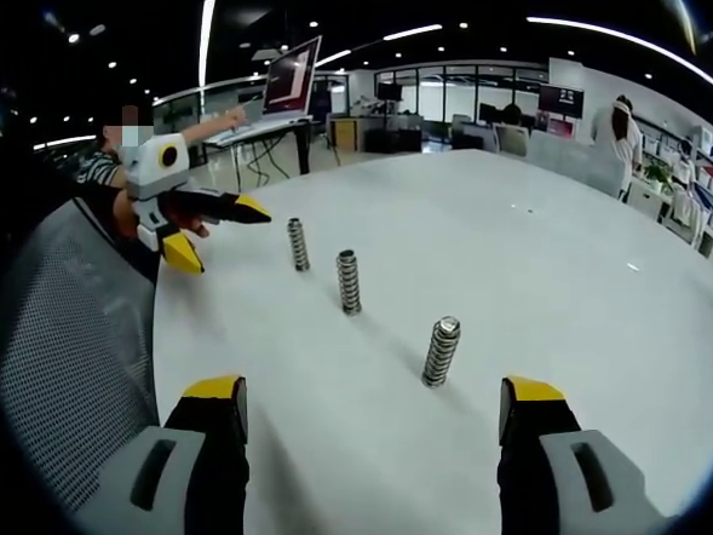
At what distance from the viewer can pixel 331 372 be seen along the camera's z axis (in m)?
0.17

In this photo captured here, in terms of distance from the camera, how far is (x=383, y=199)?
45.7 cm

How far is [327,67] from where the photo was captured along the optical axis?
4.68 meters

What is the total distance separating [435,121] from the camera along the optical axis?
4.36 metres

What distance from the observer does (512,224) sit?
0.36 meters

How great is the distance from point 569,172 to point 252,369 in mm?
1198

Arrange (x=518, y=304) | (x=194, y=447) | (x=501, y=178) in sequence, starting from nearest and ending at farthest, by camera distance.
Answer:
(x=194, y=447) → (x=518, y=304) → (x=501, y=178)

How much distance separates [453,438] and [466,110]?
5549 millimetres

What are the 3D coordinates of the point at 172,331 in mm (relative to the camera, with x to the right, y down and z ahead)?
(-187, 64, 206)

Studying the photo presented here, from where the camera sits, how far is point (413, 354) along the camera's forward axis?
0.18 meters

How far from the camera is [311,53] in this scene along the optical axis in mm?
513

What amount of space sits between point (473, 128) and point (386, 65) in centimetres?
307.1

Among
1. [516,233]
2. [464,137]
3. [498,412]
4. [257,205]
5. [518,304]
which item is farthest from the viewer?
[464,137]

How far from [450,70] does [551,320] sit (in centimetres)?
591.4

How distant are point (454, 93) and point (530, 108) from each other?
65.13 inches

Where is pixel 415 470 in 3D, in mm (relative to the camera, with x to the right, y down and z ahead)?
(32, 113, 107)

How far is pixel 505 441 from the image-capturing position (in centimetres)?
6.7

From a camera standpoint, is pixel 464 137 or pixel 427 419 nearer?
pixel 427 419

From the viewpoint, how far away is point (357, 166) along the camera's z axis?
2.260ft

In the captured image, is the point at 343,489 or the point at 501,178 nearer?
the point at 343,489

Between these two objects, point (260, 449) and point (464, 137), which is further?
point (464, 137)

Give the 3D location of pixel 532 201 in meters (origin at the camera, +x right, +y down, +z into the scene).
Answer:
(0.383, -0.146, 0.453)

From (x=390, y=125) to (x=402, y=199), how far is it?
4458mm
